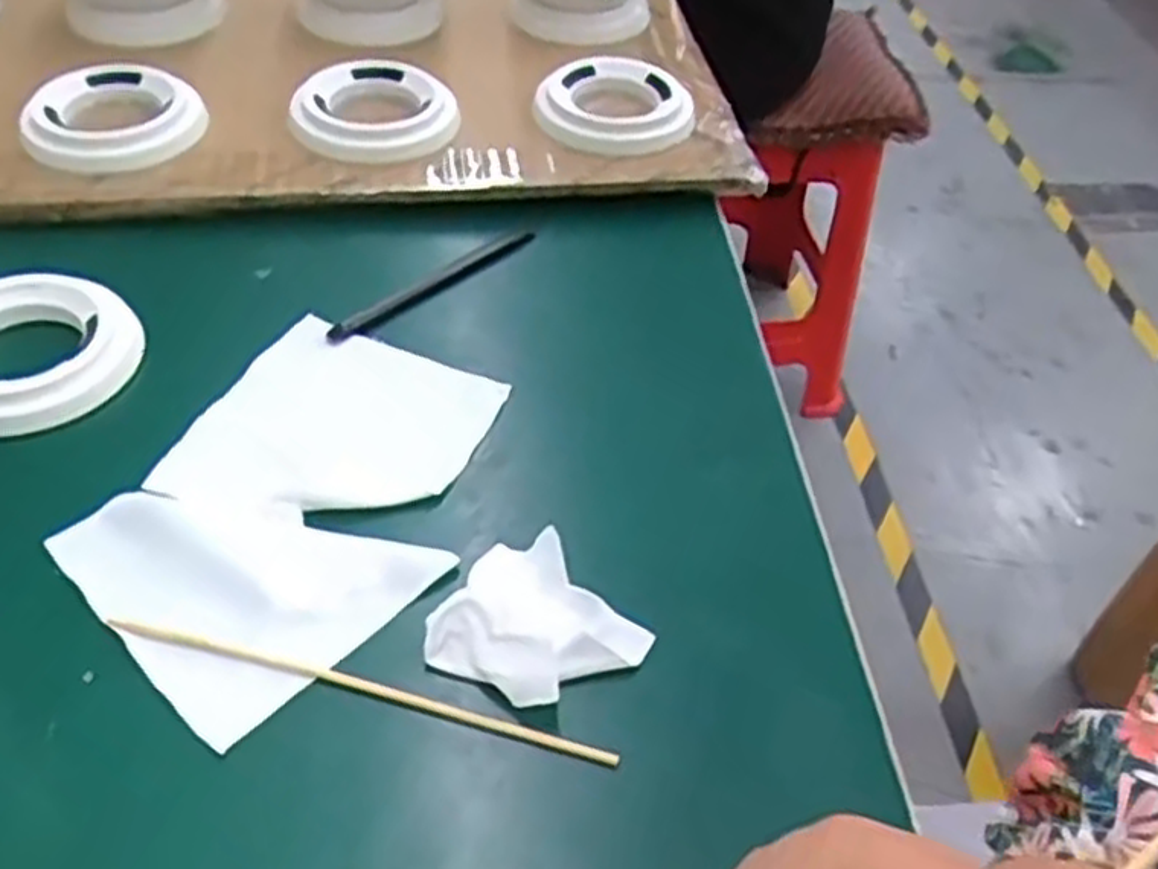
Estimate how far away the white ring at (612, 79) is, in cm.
45.9
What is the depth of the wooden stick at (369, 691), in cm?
27.4
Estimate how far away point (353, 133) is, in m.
0.439
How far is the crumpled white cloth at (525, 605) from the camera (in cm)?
28.4
